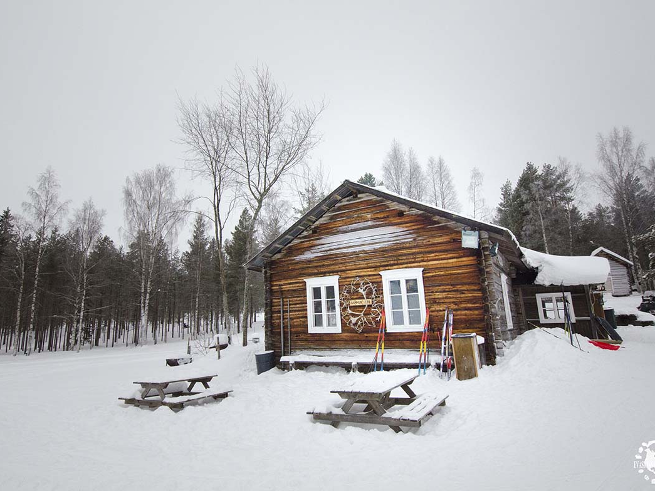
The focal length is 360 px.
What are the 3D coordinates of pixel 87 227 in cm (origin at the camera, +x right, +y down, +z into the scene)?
(-1889, -140, 2763)

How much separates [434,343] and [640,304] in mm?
22034

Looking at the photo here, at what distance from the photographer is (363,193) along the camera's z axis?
12.0m

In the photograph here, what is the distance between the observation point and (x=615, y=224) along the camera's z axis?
40980 mm

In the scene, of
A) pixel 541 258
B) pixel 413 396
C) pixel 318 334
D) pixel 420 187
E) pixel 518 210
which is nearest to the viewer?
pixel 413 396

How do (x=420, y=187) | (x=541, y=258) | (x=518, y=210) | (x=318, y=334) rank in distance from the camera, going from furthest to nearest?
(x=518, y=210) > (x=420, y=187) > (x=541, y=258) > (x=318, y=334)

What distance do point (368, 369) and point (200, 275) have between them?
3128cm

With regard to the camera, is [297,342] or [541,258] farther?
[541,258]

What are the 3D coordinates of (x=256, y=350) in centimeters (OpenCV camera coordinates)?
(-310, 454, 1538)

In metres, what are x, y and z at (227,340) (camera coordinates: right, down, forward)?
(-5.81, 5.53, 20.64)

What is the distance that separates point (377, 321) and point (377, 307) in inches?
17.5

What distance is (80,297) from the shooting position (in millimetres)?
27217

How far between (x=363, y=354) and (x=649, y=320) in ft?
60.3

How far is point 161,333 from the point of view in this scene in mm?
47548

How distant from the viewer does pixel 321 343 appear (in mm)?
11998

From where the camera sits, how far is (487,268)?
395 inches

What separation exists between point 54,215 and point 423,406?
2885 centimetres

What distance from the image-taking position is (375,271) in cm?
1139

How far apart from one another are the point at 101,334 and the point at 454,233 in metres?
56.8

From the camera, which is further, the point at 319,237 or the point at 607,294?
the point at 607,294

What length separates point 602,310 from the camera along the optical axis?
17604 mm

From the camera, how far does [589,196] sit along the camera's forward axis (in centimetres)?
3121
